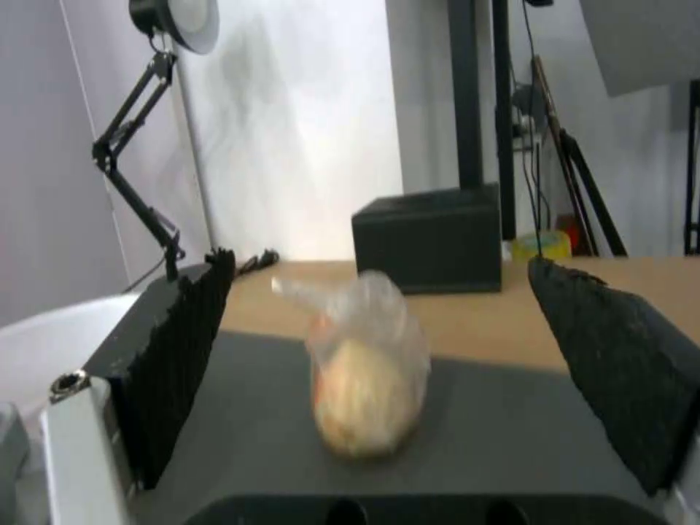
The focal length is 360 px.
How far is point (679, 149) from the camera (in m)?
2.127
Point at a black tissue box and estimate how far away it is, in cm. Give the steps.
Location: (434, 241)
Edge pixels: (354, 243), (500, 237)
Span in the image = √((500 - 354)² + (243 - 237)²) = 146 px
Physical span ≈ 19.6 cm
Depth = focal length × physical span / span in the image = 360 × 19.6 / 146 = 48.3 cm
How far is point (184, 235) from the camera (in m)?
0.926
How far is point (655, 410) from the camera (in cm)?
7.4
